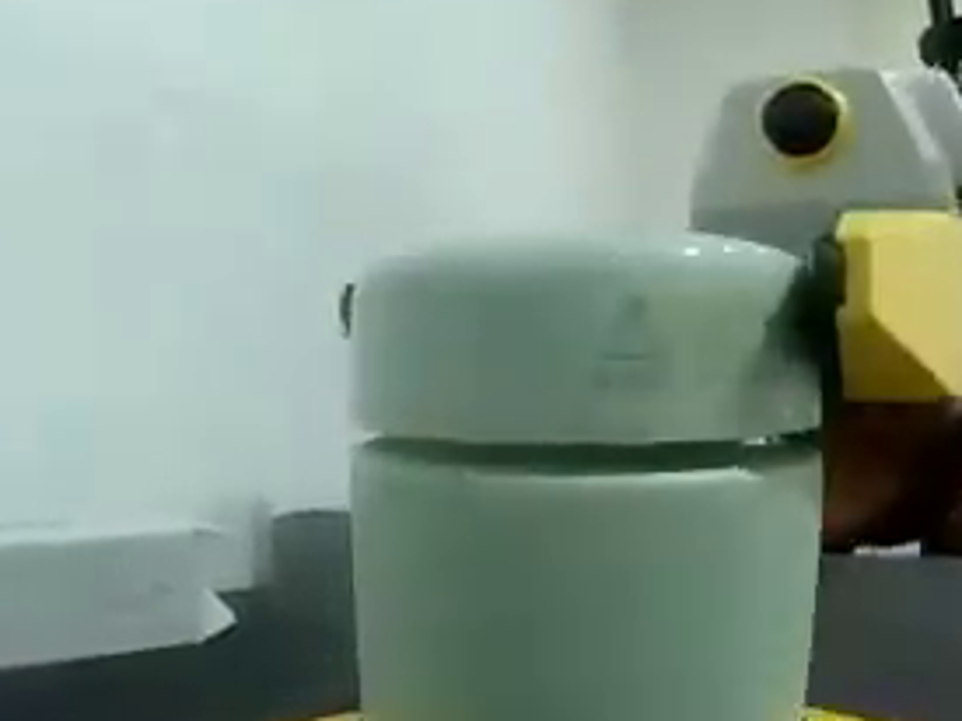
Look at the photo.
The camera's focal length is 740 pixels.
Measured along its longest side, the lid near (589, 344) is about 4.9 centimetres.
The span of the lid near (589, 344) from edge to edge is 1.9 centimetres.
